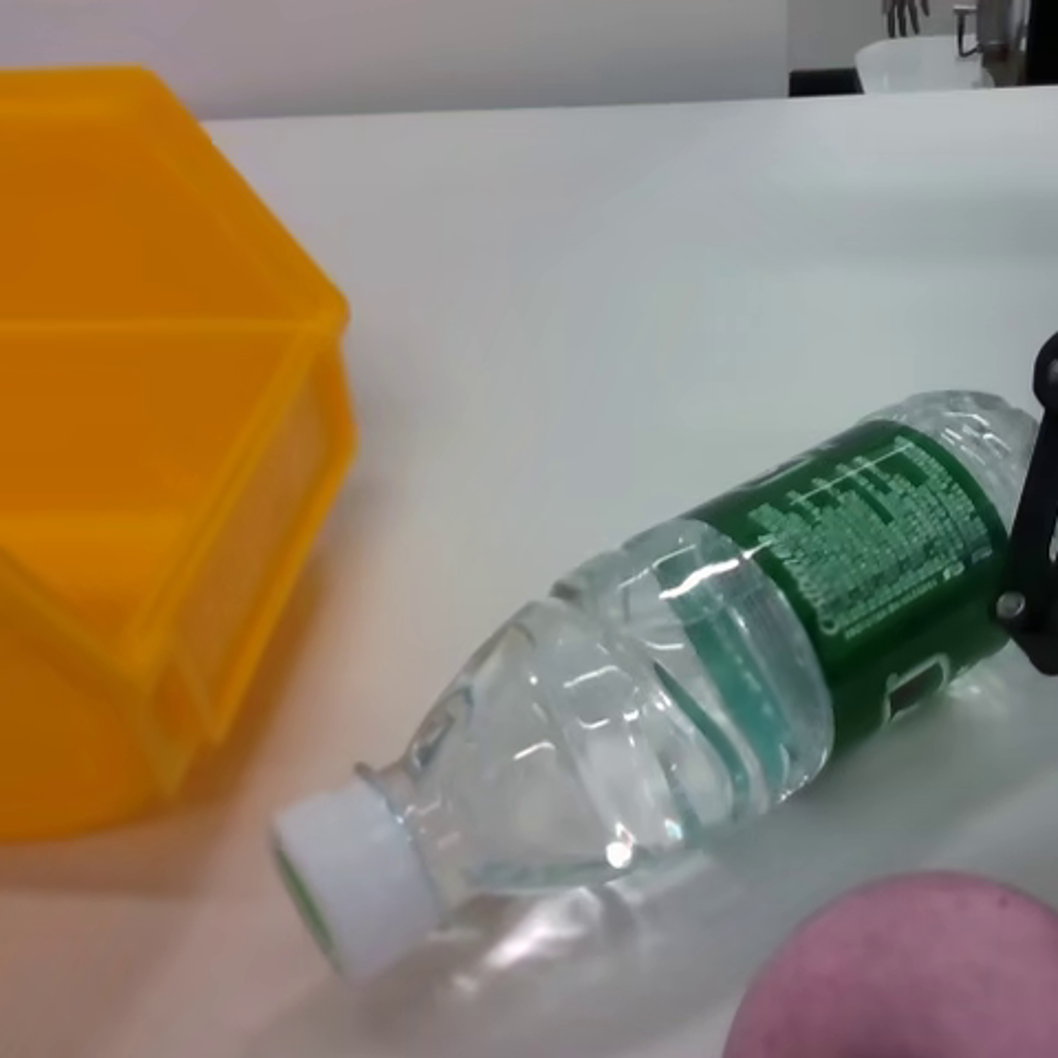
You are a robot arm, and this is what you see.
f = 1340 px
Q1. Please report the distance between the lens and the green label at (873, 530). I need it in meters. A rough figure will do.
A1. 0.26

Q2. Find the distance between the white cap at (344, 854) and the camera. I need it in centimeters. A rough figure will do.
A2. 22

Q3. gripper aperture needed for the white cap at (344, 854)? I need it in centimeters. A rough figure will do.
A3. 2

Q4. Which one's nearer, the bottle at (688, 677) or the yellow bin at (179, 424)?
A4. bottle

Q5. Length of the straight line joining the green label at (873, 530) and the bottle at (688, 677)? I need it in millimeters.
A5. 49

